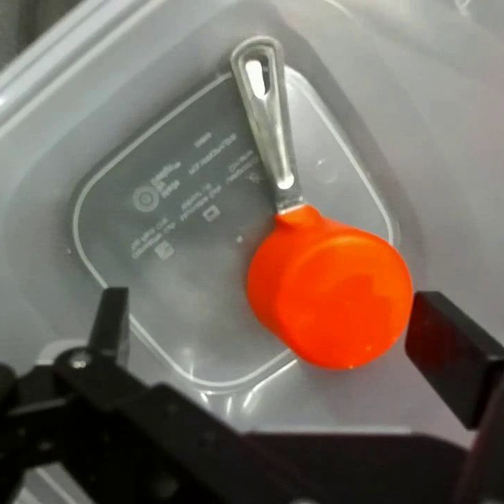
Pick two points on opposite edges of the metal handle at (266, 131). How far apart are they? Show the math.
Actual size ≈ 6.8 cm
Edges: (253, 36), (278, 212)
Size in pixels = √((278 - 253)² + (212 - 36)²) = 178 px
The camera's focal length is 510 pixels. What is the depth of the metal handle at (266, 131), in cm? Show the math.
Distance from the camera = focal length × actual size / size in pixels = 510 × 6.8 / 178 = 19.5 cm
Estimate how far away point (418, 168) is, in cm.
21.2
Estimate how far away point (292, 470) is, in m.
0.075
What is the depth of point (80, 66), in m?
0.188
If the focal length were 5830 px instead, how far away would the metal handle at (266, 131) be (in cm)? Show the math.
Distance from the camera = focal length × actual size / size in pixels = 5830 × 6.8 / 178 = 222.7 cm
